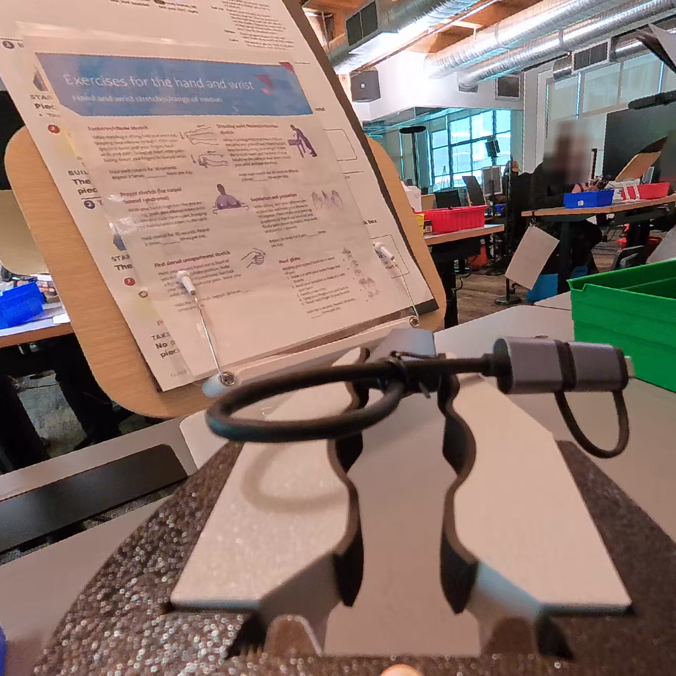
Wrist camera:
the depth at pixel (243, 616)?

0.060 m

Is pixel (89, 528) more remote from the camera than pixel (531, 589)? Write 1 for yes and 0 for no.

1

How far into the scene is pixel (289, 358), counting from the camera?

0.362 m

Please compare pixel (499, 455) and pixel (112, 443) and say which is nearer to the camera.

pixel (499, 455)

